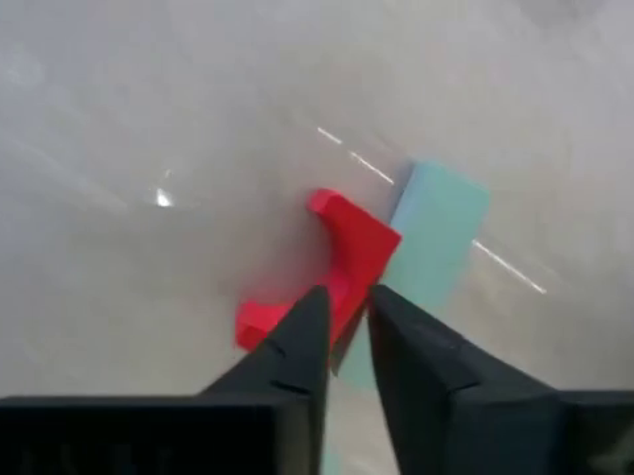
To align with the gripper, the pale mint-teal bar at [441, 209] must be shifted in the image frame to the left.
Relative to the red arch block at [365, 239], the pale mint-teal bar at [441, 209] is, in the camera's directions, 0.03 m to the right, 0.01 m up and 0.02 m forward.
